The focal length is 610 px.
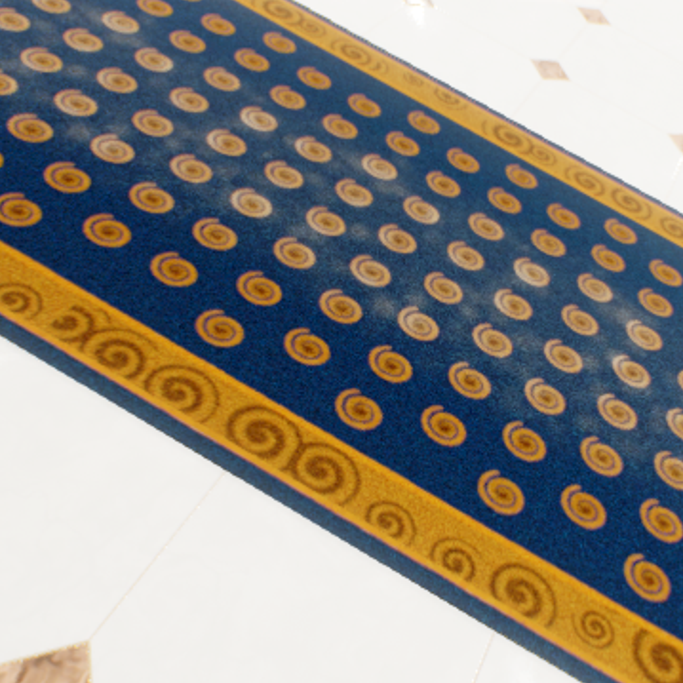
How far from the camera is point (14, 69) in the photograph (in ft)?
7.37

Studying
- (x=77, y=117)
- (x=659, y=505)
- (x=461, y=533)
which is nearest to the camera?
(x=461, y=533)

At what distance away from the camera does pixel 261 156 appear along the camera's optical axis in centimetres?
219

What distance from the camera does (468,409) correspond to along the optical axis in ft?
5.60

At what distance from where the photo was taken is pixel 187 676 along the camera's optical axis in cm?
128

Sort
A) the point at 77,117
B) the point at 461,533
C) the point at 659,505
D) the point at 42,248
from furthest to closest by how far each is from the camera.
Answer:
the point at 77,117, the point at 42,248, the point at 659,505, the point at 461,533

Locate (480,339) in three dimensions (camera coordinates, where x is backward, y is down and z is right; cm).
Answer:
(-186, 0, 44)

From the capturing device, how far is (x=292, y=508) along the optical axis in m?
1.49

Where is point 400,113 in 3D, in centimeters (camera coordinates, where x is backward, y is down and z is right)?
(-246, -90, 25)

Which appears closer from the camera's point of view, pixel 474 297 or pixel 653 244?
pixel 474 297

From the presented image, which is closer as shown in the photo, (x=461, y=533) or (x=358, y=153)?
(x=461, y=533)

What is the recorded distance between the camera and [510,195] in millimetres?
2276

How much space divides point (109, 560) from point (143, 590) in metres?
0.10

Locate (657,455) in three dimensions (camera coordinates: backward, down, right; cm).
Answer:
(-169, 35, 96)

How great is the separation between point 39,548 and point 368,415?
2.59 feet

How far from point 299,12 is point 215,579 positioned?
237cm

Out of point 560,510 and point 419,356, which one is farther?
point 419,356

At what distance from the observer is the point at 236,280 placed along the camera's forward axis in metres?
1.87

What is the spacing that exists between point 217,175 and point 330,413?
932 mm

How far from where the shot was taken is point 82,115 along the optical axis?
217cm

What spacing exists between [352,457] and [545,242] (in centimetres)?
113

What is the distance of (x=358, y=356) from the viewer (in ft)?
5.79

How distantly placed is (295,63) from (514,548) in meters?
2.02
